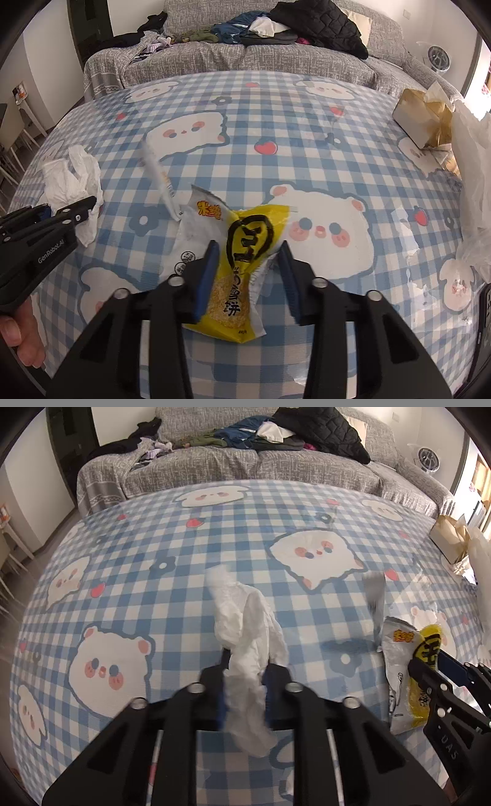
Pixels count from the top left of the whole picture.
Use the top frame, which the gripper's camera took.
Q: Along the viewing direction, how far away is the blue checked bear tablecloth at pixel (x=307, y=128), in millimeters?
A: 208
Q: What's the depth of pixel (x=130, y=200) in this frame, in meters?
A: 0.153
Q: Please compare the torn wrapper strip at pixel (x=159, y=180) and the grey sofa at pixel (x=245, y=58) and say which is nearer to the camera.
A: torn wrapper strip
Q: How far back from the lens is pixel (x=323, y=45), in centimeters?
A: 72.1
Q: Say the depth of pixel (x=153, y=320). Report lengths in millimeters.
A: 49
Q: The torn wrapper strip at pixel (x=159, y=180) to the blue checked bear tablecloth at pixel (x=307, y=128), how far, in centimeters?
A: 17.3
